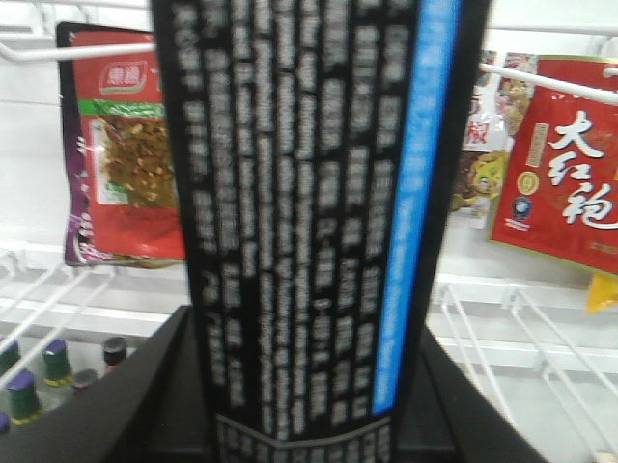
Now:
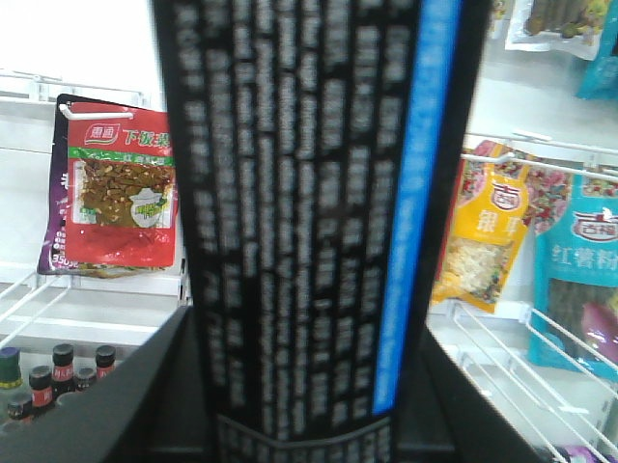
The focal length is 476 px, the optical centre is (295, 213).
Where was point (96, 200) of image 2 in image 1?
[124, 172]
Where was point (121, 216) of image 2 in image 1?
[159, 193]
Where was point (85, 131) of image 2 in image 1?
[99, 75]
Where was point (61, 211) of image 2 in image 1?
[83, 187]
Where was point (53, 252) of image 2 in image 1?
[80, 240]
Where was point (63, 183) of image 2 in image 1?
[80, 150]
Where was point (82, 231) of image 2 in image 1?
[112, 215]
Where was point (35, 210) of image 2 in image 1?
[65, 181]
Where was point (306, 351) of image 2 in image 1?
moved
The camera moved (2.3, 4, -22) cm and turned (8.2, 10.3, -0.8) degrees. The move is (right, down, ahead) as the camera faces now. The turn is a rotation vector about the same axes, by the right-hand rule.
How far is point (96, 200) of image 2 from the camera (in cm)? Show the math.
In image 1: (124, 172)
Lens distortion: small
Without the rotation = (124, 172) rotated by (-8.2, -10.3, 0.8) degrees = (20, 237)
Disparity in x = 20 − 96 = -76 px
Pixels from centre = 20 − 295 = -275 px
Depth = (focal length × move right − pixels from centre × move ahead) / disparity = (476 × 2.3 − (-275) × (-22)) / (-76) = (1094.8 − 6050) / (-76) = -4955.2 / (-76) = 65.2 cm
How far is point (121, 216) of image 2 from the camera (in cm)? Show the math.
In image 1: (159, 193)
Lens distortion: small
Without the rotation = (159, 193) rotated by (-8.2, -10.3, 0.8) degrees = (59, 260)
Disparity in x = 59 − 121 = -62 px
Pixels from centre = 59 − 295 = -236 px
Depth = (focal length × move right − pixels from centre × move ahead) / disparity = (476 × 2.3 − (-236) × (-22)) / (-62) = (1094.8 − 5192) / (-62) = -4097.2 / (-62) = 66.1 cm
